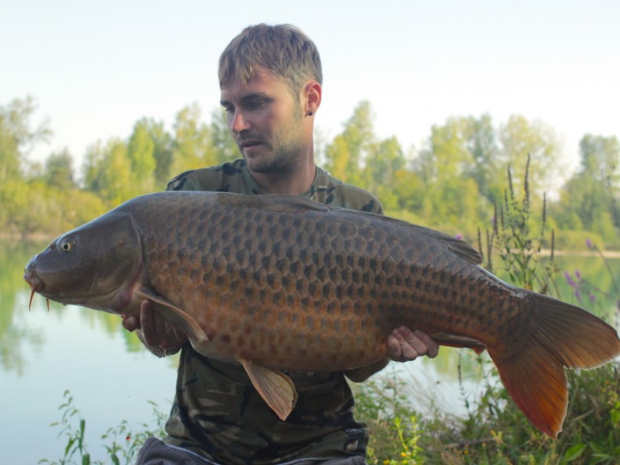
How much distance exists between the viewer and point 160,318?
1.72m

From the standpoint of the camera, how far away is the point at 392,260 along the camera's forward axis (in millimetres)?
1756

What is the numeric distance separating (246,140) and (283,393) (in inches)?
32.9

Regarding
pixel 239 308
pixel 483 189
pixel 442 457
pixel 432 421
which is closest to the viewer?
pixel 239 308

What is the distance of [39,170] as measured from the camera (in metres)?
32.1

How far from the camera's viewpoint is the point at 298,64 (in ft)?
7.30

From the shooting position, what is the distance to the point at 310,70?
229cm

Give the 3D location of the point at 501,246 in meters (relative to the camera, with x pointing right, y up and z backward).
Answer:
(1.10, -0.08, -3.66)

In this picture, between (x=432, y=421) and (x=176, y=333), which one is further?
(x=432, y=421)

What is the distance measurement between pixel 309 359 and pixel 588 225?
27944 mm

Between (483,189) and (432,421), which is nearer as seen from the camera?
(432,421)

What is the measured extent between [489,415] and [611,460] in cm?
70

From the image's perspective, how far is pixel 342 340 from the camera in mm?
1686

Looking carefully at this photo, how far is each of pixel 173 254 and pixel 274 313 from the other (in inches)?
12.2

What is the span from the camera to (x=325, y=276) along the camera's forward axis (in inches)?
67.2

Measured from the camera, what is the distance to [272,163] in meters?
2.11

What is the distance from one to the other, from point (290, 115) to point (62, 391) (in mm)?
5529

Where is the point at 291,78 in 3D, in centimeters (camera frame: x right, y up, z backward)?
(-6, 53, -219)

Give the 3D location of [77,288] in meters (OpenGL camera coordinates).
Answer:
(-0.63, -0.15, -1.73)

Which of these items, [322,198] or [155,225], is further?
[322,198]

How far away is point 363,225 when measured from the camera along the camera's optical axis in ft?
5.91

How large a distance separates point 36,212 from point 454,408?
24.4 metres

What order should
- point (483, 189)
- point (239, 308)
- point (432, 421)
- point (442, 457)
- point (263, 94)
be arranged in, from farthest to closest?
point (483, 189) → point (432, 421) → point (442, 457) → point (263, 94) → point (239, 308)
